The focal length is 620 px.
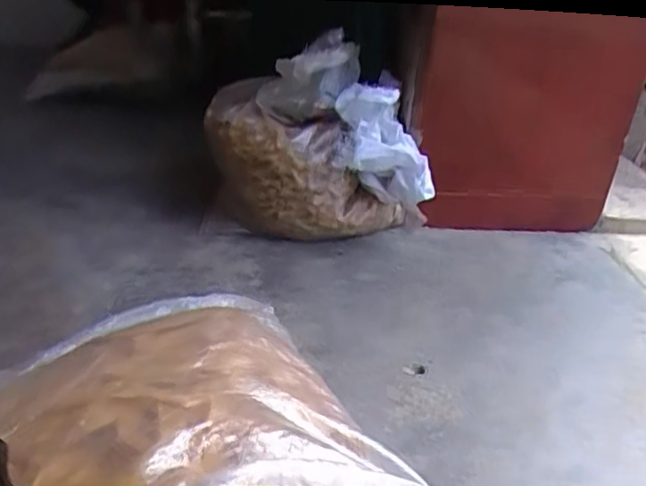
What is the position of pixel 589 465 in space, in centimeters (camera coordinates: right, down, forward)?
(39.3, 32.9, 91.3)

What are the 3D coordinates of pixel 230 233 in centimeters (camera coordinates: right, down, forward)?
(-21.5, -2.2, 144.1)

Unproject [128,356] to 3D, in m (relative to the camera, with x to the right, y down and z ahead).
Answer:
(-0.267, 0.157, 0.851)

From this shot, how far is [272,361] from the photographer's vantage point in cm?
88.5

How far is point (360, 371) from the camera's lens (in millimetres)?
1087

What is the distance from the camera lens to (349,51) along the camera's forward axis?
4.391 ft

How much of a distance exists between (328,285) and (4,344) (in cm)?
62.5

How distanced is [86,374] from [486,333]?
71.9 cm

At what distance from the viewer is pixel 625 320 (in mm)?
1275

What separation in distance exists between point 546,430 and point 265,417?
18.69 inches

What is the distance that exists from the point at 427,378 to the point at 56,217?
0.969m

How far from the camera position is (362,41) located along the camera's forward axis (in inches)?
62.34

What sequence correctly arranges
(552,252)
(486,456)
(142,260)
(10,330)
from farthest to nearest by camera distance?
(552,252)
(142,260)
(10,330)
(486,456)

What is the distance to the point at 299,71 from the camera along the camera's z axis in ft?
4.346

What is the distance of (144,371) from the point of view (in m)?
0.829

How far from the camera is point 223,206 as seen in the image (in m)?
1.508

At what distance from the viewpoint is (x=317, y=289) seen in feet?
4.174

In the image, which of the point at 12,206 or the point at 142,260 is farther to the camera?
the point at 12,206

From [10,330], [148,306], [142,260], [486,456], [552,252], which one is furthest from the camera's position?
[552,252]

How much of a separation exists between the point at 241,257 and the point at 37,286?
419 millimetres

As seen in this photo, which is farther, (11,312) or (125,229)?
(125,229)

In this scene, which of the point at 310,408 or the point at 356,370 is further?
the point at 356,370

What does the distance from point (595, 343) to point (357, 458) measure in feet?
2.121
